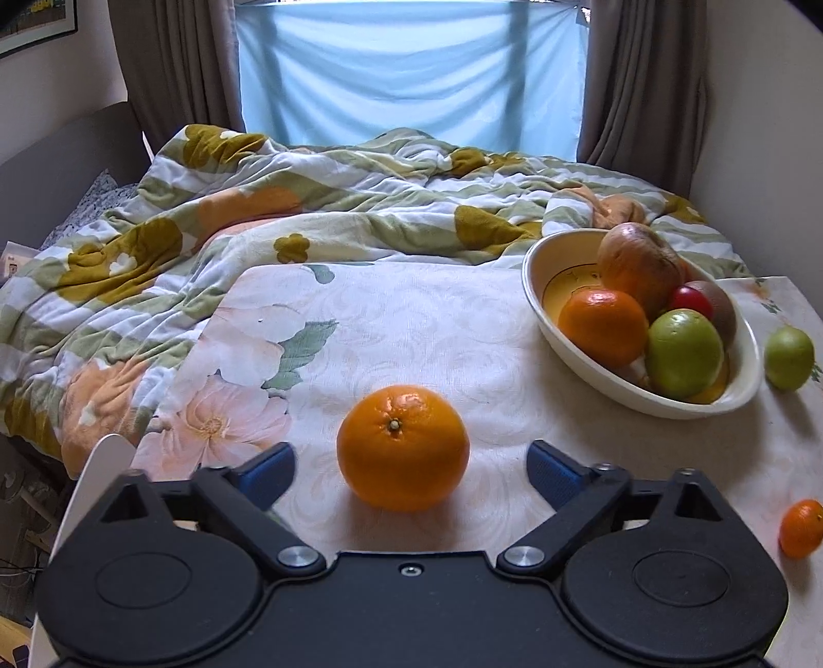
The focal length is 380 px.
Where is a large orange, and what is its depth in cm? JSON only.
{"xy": [404, 448], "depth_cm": 14.4}
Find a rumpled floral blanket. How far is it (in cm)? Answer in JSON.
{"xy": [256, 205], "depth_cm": 70.5}
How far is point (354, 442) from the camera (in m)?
0.150
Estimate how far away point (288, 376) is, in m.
0.224
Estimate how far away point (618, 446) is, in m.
0.184
